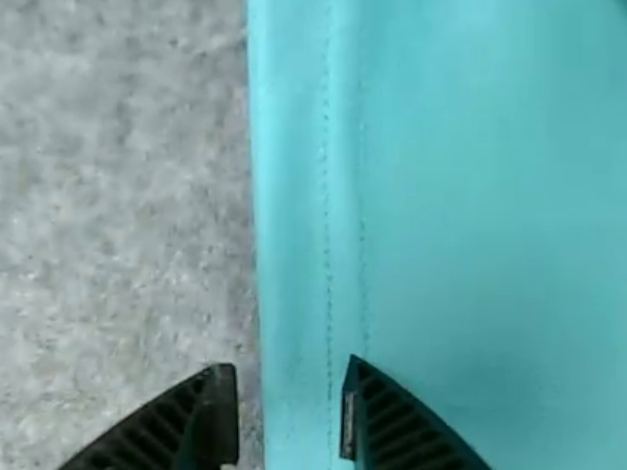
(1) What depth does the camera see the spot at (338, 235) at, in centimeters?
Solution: Depth: 12.8 cm.
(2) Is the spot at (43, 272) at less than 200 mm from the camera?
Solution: Yep.
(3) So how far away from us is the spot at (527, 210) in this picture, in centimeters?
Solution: It's roughly 13.3 cm from the lens.
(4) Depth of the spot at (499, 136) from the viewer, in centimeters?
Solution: Around 12.8 cm.
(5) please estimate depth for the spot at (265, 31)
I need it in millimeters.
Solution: Approximately 119 mm.
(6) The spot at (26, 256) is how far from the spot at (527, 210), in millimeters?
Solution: Somewhere around 96 mm.
